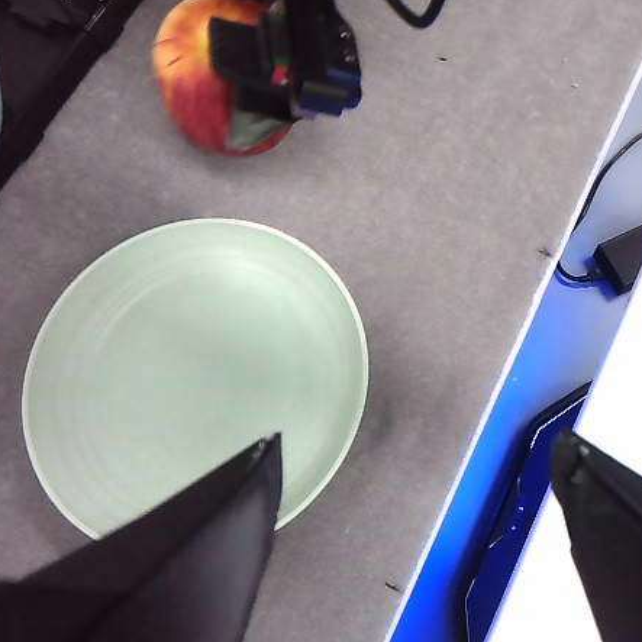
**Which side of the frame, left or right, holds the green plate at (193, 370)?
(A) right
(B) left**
B

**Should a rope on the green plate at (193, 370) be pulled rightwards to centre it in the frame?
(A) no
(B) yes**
B

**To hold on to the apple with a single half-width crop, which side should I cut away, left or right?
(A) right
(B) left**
A

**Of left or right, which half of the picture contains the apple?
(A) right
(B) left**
B

